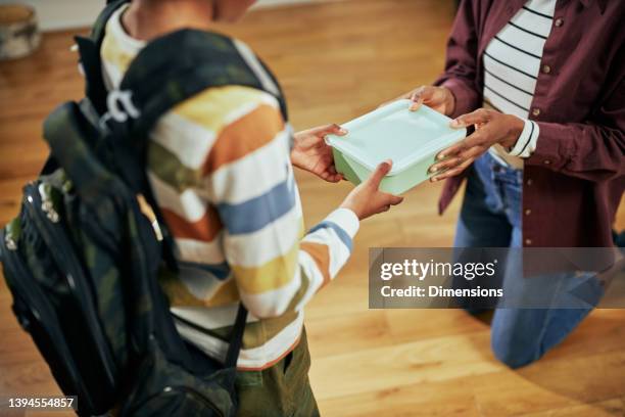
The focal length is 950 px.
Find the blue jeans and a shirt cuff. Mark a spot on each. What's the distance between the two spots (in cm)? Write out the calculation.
Blue jeans: at (506, 231), depth ≈ 185.6 cm
Shirt cuff: at (526, 140), depth ≈ 147.1 cm
Gap across the image ≈ 15.7 cm
Depth gap = 185.6 - 147.1 = 38.5 cm
Distance = √(gap across the image² + depth gap²) = √(15.7² + 38.5²) = 41.6 cm
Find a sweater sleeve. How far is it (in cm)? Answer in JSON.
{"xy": [271, 217], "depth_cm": 107.3}
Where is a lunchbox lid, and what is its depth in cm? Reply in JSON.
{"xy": [396, 136], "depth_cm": 146.7}
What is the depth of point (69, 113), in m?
1.112
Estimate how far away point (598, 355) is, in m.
1.893
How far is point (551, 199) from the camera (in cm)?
161.4
